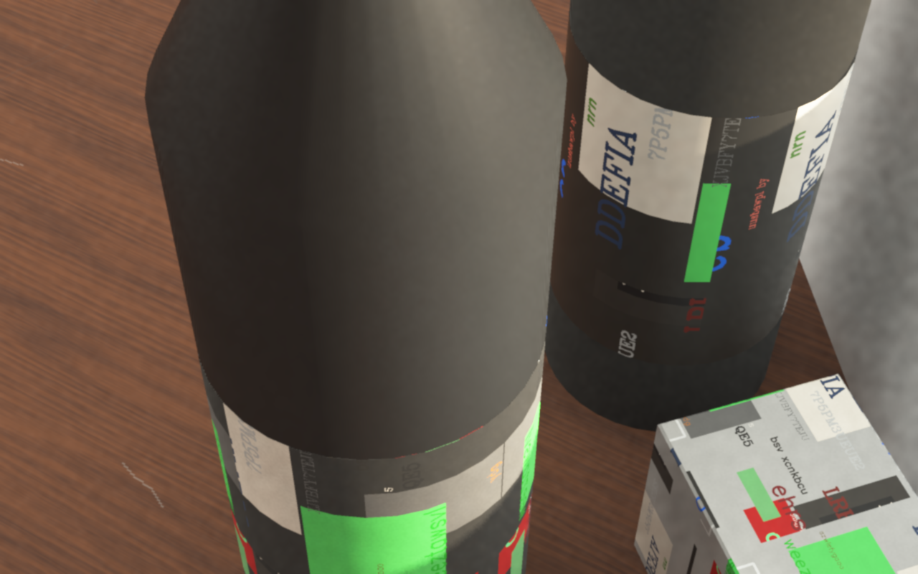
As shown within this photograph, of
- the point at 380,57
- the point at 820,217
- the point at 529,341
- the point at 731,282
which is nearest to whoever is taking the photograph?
the point at 380,57

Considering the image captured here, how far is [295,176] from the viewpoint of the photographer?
26.4 cm

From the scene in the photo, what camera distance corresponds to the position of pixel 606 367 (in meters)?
0.502

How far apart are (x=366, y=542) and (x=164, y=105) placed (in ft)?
0.421

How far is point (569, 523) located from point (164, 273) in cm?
19.5

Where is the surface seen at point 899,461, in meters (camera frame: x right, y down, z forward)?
(0.153, 0.061, 0.490)

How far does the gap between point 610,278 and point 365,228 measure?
213mm

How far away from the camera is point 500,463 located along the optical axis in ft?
1.152

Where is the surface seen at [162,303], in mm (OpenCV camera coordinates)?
(-118, 7, 558)

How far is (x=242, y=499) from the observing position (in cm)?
36.8

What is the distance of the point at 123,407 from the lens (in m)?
0.525

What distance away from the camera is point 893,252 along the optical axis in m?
0.479

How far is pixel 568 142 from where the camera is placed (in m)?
0.452

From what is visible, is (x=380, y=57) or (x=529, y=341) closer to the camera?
(x=380, y=57)

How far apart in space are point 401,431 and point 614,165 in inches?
5.79

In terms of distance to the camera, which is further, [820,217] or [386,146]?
[820,217]

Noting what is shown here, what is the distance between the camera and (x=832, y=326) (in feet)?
1.788

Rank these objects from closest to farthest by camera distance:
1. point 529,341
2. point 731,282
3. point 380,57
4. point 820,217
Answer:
point 380,57
point 529,341
point 731,282
point 820,217

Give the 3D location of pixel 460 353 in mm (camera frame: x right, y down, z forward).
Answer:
(0, 14, 305)

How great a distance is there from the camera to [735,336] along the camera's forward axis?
1.584ft

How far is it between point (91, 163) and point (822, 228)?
308 mm

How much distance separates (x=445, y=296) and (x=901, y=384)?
25.0 cm
